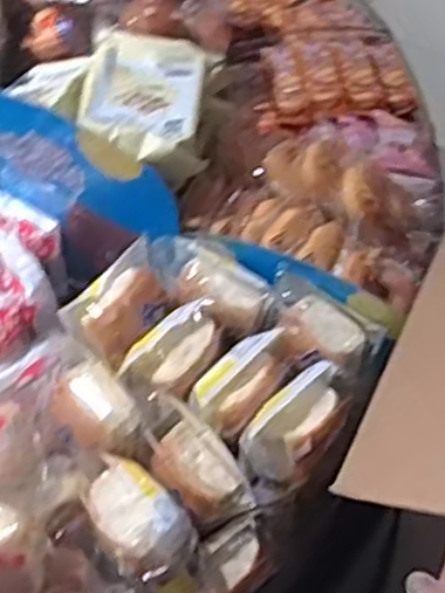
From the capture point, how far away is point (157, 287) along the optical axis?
770mm

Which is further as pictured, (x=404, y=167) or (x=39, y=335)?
(x=404, y=167)

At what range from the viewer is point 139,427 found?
2.306 feet

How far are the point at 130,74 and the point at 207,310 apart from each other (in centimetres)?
24.9

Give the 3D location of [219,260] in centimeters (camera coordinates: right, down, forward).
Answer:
(-0.3, -3.4, 77.2)

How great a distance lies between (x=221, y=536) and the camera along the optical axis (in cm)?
71.5

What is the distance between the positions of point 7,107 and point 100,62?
10.0 cm

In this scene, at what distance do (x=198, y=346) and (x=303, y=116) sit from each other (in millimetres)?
399

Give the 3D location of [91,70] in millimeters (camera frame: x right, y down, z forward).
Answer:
(-128, -222, 816)

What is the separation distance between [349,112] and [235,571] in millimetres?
566

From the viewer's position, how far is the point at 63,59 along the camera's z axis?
94.9 centimetres

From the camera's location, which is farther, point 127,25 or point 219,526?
point 127,25

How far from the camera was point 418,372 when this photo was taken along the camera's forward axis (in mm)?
731

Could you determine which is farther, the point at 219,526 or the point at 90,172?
the point at 90,172

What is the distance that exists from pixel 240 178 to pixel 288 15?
412mm

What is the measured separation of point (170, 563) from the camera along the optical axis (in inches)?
25.58

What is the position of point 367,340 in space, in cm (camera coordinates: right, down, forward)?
(12.7, 3.8, 74.7)

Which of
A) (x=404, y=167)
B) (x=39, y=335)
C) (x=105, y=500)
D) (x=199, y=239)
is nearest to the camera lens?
(x=105, y=500)

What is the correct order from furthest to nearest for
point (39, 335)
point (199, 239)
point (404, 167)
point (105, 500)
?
point (404, 167)
point (39, 335)
point (199, 239)
point (105, 500)

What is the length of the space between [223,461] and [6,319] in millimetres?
272

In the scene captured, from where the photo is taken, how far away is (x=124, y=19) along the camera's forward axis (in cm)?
93.8

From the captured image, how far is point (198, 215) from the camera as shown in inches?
33.54

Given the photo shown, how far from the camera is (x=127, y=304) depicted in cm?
74.4
